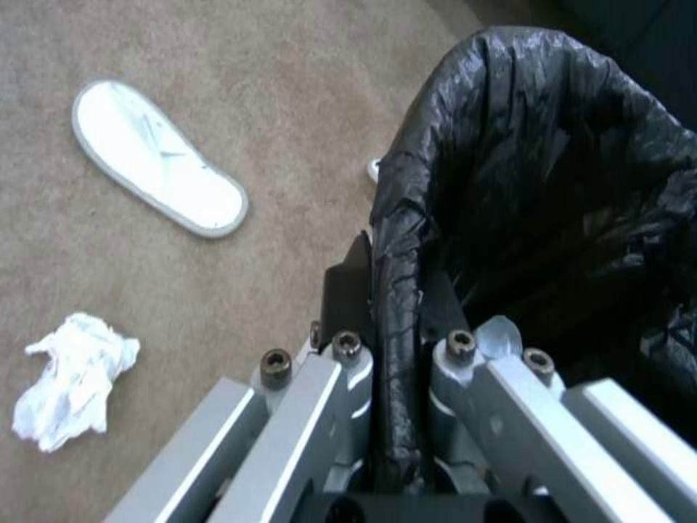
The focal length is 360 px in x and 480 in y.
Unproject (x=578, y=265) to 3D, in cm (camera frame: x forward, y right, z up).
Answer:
(18.5, 12.0, -0.2)

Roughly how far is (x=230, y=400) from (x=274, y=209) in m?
0.460

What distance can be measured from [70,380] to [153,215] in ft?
0.592

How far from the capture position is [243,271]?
1.561 feet

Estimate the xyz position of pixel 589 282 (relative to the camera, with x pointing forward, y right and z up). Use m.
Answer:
(0.183, 0.124, -0.009)

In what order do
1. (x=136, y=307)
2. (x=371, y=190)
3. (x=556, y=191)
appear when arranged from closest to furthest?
1. (x=556, y=191)
2. (x=136, y=307)
3. (x=371, y=190)

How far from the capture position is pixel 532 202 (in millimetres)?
175

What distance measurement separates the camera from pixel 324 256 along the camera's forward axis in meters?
0.518

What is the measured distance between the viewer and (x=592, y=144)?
0.541ft

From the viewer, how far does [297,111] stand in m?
0.623

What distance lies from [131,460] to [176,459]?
1.202 ft

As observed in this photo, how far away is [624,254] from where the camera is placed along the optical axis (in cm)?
17.4

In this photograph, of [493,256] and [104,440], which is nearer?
[493,256]

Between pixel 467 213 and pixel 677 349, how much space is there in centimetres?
10.2

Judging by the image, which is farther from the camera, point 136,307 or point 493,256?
point 136,307

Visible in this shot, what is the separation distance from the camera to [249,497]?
61mm

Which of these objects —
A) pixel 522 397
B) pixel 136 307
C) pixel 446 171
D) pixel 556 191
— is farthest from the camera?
pixel 136 307

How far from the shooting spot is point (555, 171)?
0.555ft

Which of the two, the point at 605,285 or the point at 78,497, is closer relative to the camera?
the point at 605,285

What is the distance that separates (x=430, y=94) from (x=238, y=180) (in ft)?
1.461

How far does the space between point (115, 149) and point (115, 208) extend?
6.2cm

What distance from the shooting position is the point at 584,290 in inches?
7.30

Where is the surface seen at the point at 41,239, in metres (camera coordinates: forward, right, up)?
(0.424, -0.368, 0.018)
